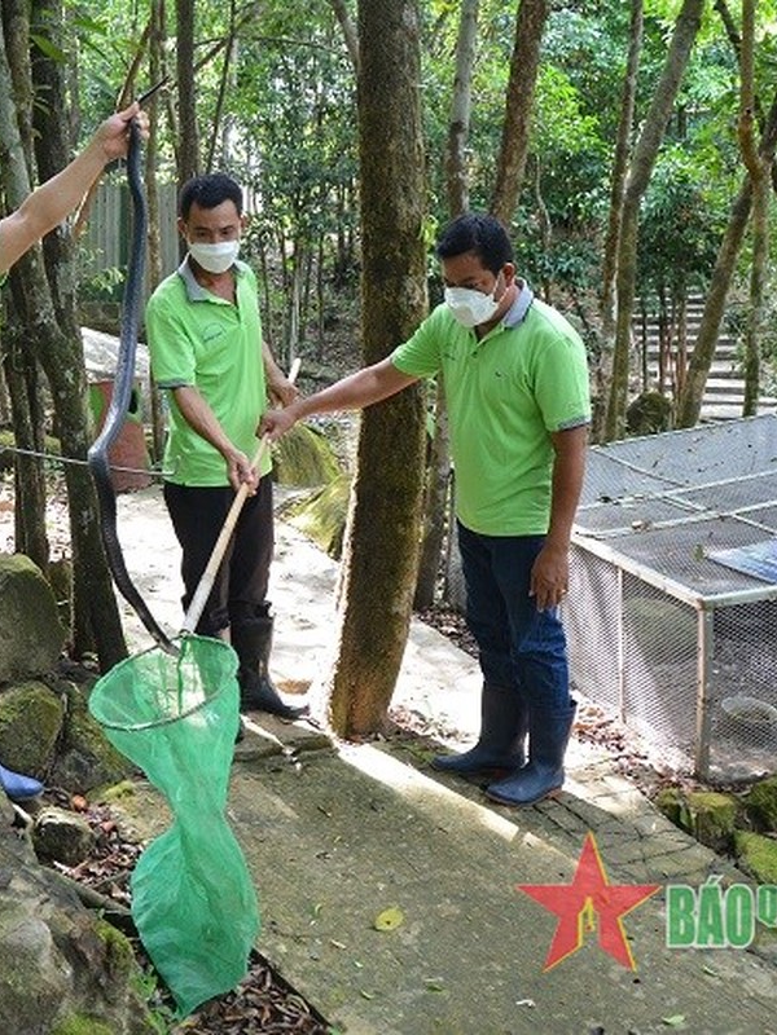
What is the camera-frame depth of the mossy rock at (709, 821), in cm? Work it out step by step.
Edges: (716, 792), (716, 851)
Physical size across the view ≈ 20.2 cm
Size in pixels = 851 - 792 = 59 px
Focal length ≈ 1340 px
Distance from the camera = focal length · physical size / size in pixels = 1340 · 20.2 / 59 = 458.8 cm
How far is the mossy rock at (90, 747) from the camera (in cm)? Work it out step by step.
Edges: (64, 682), (125, 779)
Physical size across the view ≈ 37.7 cm
Size in pixels = √((125 - 64)² + (779 - 682)²) = 115 px
Distance from the camera = focal length · physical size / size in pixels = 1340 · 37.7 / 115 = 439.3 cm
